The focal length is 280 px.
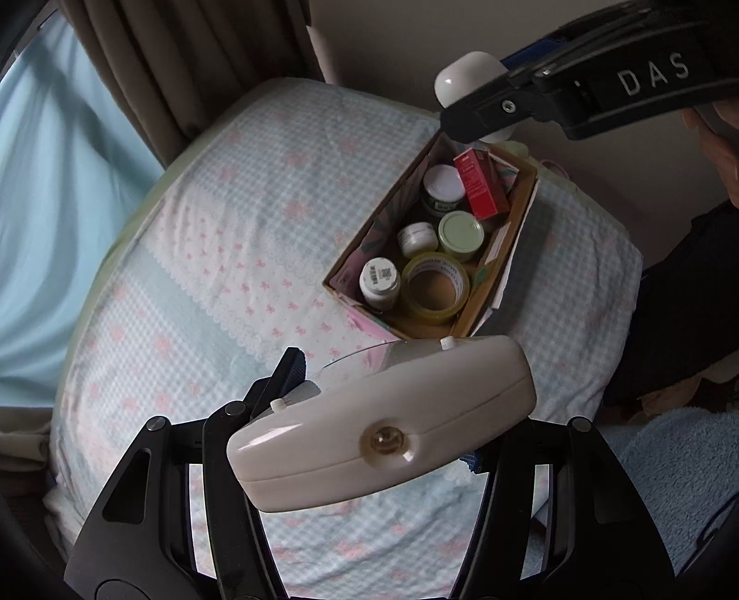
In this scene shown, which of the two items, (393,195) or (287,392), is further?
(393,195)

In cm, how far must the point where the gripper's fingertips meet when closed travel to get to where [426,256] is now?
28.3

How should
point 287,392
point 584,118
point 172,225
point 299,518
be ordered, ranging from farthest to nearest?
point 172,225
point 299,518
point 287,392
point 584,118

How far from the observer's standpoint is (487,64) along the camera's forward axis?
102 millimetres

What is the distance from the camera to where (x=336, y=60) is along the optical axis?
69.1cm

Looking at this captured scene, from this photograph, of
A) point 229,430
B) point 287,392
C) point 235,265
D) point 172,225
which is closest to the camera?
point 229,430

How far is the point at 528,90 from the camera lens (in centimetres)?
6.0

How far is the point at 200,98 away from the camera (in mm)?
546

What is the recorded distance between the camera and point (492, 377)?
0.182 ft

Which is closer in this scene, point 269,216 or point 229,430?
point 229,430

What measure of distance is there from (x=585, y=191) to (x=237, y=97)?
1037 mm

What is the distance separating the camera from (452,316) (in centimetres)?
37.5

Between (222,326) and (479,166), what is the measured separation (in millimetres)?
470

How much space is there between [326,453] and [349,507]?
40.9cm

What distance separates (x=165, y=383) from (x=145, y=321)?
5.25 inches

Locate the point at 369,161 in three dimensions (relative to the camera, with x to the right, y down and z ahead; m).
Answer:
(-0.002, -0.227, 0.495)

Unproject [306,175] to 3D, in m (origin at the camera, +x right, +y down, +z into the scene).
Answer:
(-0.118, -0.201, 0.494)

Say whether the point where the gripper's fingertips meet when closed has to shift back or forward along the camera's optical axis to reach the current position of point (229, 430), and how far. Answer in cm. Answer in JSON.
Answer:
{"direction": "back", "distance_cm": 6.7}

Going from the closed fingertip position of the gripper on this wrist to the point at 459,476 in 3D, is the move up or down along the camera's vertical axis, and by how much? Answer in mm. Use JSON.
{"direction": "down", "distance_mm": 241}

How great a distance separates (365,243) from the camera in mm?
359

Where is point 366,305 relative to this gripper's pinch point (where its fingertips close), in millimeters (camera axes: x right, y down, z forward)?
(-5, -8, 228)

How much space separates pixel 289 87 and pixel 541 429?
0.808 m

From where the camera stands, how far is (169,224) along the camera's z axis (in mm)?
491

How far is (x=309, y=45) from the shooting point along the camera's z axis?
24.24 inches

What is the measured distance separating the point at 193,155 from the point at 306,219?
1.254 ft

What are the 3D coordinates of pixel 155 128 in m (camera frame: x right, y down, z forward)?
(-0.539, -0.393, 0.484)

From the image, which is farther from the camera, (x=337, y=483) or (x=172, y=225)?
(x=172, y=225)
